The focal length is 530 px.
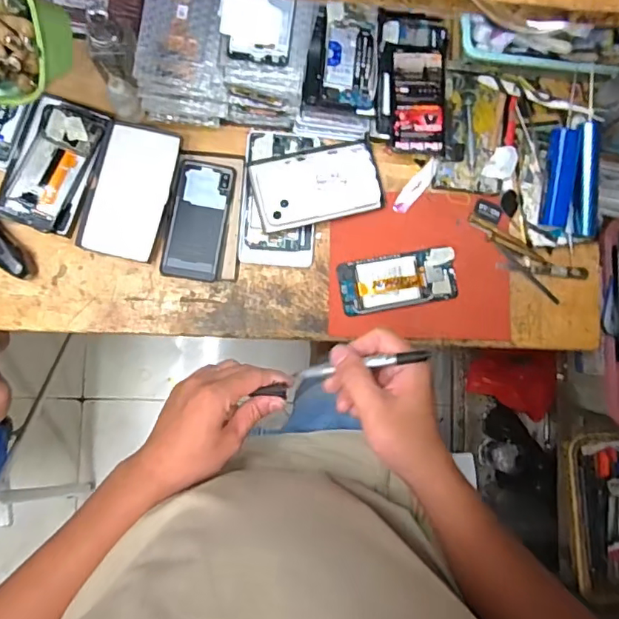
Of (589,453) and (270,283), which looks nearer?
(270,283)

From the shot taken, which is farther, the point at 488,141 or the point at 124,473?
the point at 488,141

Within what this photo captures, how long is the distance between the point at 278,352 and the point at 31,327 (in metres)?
0.780

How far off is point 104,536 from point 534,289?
607mm

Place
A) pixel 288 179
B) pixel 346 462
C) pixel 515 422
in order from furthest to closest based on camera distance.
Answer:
pixel 515 422 > pixel 288 179 > pixel 346 462

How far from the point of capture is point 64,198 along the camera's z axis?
2.236 ft

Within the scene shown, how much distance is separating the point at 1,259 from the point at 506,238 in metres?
0.660

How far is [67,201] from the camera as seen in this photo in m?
0.683

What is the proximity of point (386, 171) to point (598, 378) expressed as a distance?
1.509 feet

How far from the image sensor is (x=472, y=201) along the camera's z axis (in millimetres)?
729

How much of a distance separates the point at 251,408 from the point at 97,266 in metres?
0.348

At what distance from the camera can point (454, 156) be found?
732 mm

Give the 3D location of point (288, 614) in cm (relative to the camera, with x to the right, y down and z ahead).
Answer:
(-1.1, 16.2, 28.8)

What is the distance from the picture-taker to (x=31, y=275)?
682 millimetres

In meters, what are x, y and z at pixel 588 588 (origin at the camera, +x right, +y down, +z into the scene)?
(0.430, 0.426, 0.832)

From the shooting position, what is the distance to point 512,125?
28.74 inches

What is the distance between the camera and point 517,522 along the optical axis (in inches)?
45.74

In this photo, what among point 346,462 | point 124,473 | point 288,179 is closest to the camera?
point 124,473

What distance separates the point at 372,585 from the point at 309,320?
436 mm

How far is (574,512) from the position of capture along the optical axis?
0.846 m

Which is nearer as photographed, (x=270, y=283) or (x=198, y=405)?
(x=198, y=405)

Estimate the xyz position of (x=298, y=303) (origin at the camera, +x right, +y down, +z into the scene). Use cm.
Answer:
(-1.5, -1.1, 71.9)

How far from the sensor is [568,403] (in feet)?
2.996
